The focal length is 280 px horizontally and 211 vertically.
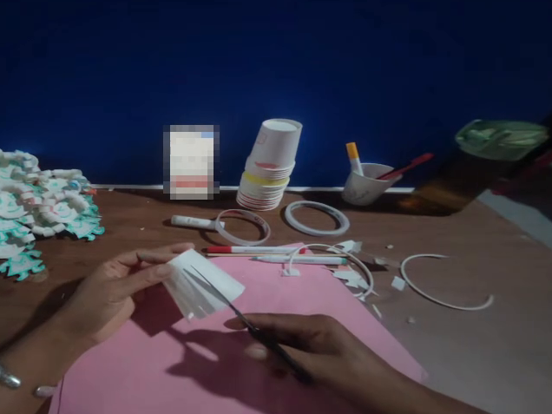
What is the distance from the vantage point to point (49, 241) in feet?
1.06

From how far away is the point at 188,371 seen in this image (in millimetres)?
254

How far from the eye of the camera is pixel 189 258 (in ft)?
0.87

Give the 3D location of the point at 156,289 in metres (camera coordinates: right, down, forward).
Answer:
(-0.134, 0.128, 0.298)

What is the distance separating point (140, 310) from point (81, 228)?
7.33 inches

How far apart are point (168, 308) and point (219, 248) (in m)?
0.12

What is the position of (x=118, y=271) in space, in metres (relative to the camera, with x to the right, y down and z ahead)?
(-0.151, 0.087, 0.244)

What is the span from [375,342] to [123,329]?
0.856 ft

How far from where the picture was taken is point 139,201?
17.28 inches

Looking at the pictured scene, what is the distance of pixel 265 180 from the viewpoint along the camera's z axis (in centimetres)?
43.3

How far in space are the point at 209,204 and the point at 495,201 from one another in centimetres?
198.5

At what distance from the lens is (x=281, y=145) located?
39.3 cm

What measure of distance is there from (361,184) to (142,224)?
36.4 centimetres

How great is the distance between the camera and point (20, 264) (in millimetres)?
279

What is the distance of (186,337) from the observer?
0.913 feet

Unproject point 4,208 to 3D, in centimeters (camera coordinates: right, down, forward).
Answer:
(-35.0, 0.3, 27.6)

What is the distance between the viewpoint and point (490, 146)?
46.3 centimetres
